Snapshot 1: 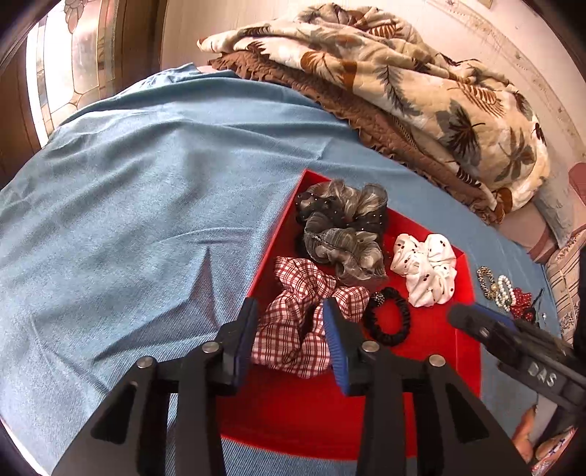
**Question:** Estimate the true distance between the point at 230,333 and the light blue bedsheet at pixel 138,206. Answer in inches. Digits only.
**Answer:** 6.8

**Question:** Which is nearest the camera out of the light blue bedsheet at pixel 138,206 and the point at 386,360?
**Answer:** point at 386,360

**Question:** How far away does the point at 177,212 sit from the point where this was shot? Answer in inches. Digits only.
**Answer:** 7.4

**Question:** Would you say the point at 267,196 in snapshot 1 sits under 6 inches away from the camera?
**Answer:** No

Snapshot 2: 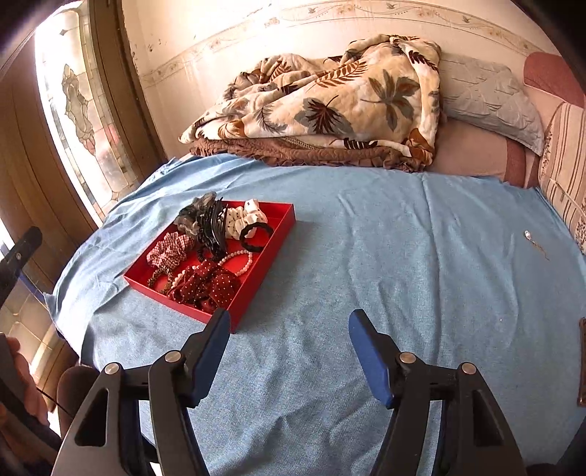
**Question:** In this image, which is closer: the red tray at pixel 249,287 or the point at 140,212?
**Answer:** red tray at pixel 249,287

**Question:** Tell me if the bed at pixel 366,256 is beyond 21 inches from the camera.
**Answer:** No

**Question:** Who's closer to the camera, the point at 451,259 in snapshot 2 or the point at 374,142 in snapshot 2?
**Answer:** point at 451,259 in snapshot 2

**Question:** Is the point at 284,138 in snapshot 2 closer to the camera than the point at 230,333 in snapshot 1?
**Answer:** No

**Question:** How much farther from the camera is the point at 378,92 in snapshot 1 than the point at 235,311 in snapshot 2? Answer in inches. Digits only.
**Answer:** 2.6

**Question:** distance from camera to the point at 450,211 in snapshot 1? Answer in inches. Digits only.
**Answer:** 14.1

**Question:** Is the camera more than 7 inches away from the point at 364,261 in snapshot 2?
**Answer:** Yes

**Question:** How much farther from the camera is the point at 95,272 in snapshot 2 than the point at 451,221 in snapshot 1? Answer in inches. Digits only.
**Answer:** 2.0

